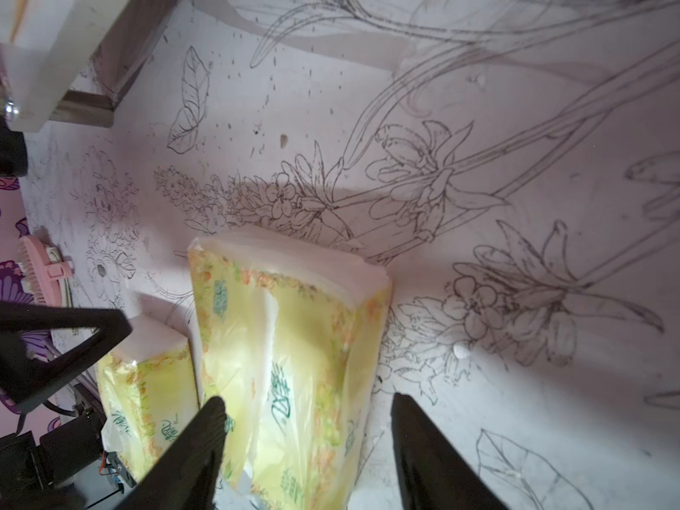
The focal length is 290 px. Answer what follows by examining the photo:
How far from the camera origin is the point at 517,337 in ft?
0.36

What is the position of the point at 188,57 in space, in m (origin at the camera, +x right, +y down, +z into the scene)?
(-0.096, -0.117, 0.171)

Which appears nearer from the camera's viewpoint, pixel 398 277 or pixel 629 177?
pixel 629 177

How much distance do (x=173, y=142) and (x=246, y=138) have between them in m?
0.08

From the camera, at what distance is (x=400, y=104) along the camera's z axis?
4.51 inches

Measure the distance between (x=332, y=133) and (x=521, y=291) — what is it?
0.311 ft

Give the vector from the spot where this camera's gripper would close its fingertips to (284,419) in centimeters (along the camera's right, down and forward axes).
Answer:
(-1.4, 1.6, 2.6)

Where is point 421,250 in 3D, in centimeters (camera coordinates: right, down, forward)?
(3.2, -0.2, 12.1)

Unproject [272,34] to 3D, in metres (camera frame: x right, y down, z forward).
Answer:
(-0.034, -0.102, 0.138)

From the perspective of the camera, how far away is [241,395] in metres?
0.14

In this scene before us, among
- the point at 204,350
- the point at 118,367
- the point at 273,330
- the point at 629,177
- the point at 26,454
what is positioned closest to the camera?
the point at 629,177

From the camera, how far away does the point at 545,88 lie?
3.69 inches

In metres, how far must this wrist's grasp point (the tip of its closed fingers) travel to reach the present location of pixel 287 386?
0.02

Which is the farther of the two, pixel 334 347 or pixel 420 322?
pixel 420 322

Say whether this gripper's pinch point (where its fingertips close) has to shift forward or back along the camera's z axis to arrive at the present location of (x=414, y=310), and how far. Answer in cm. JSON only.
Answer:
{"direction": "forward", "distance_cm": 3.2}

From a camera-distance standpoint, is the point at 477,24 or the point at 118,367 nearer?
the point at 477,24

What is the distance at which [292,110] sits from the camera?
0.458ft

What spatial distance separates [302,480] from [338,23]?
181 millimetres

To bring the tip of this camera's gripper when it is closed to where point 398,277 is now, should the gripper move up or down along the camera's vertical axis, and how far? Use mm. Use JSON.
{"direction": "up", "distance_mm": 40}

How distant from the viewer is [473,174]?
4.21 inches

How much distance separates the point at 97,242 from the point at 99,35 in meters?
0.25

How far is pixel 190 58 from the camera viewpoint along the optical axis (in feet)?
0.56

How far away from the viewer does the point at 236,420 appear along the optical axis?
0.14m

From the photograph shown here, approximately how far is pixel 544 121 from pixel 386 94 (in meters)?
0.05

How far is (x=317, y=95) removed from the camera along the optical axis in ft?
0.43

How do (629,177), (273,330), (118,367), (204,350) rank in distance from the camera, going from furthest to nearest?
(118,367) → (204,350) → (273,330) → (629,177)

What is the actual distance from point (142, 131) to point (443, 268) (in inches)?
9.51
